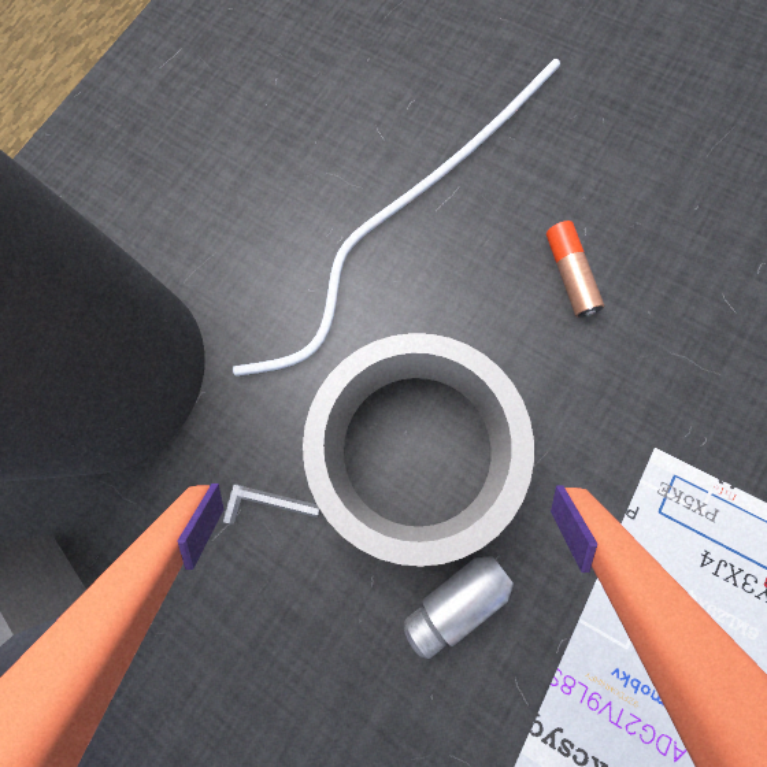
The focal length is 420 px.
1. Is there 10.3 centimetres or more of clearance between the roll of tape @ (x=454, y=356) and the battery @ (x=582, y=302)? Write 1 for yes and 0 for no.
0
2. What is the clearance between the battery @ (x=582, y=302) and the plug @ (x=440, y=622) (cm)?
12.8
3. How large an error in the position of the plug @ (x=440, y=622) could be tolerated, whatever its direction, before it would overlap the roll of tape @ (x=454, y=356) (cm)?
1.0
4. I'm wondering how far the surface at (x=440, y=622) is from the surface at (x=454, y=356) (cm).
11.3
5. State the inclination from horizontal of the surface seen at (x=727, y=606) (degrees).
0
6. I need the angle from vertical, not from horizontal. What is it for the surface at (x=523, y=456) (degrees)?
90
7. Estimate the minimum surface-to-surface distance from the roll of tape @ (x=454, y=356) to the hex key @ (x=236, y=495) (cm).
1.0
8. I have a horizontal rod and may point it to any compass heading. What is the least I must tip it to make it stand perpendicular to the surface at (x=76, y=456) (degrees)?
3
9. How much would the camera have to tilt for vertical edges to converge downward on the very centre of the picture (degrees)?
13
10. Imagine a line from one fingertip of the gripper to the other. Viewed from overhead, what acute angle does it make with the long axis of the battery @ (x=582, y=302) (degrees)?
77
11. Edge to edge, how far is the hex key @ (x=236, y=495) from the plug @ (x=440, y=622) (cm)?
6.2
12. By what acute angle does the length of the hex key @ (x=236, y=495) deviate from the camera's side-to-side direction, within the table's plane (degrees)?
13
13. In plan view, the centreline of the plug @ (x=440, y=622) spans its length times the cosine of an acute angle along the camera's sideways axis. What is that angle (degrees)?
37
